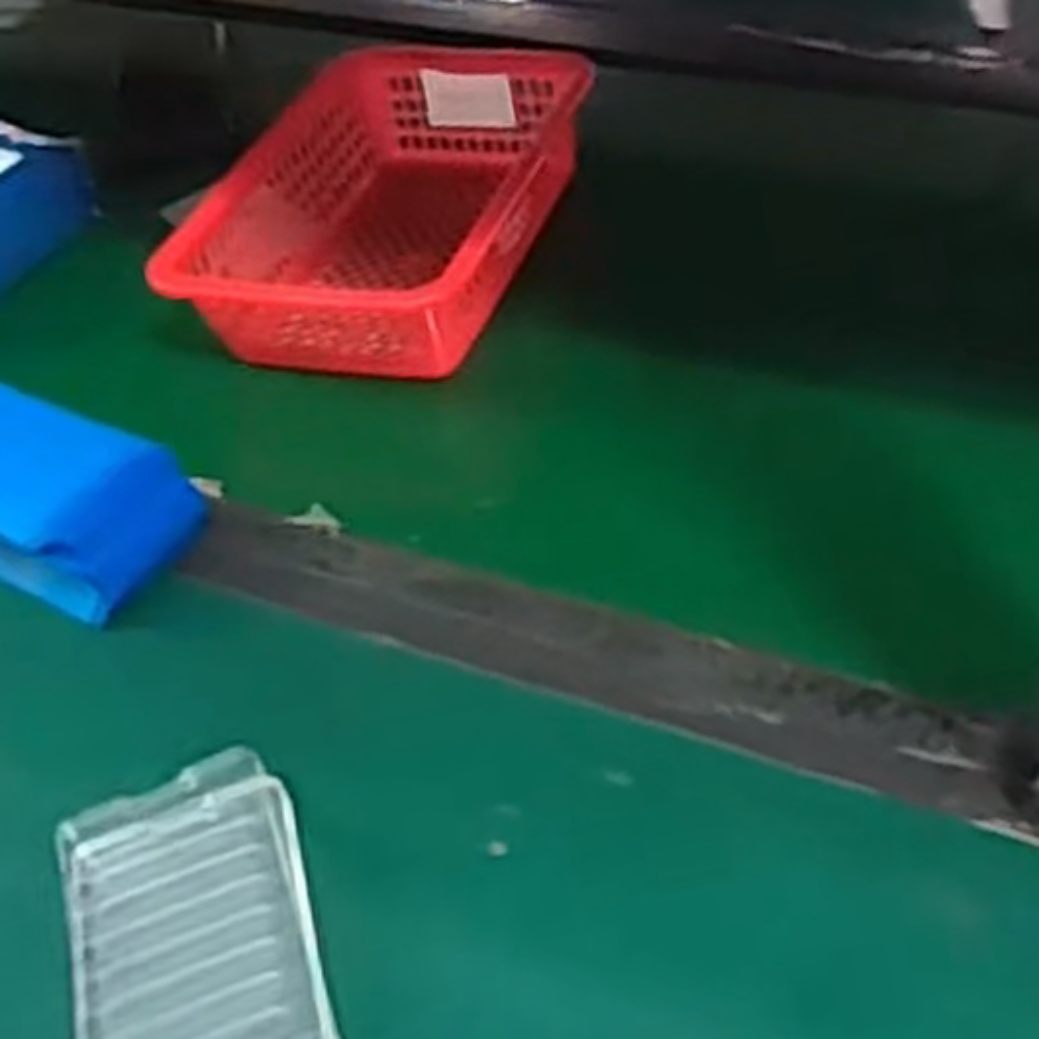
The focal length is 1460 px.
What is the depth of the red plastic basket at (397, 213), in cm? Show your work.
Endpoints: (147, 282), (593, 68)
True span ≈ 25.4 cm
Span in the image = √((593 - 147)² + (282 - 68)²) = 495 px
Depth = focal length · true span / span in the image = 1460 · 25.4 / 495 = 74.9 cm
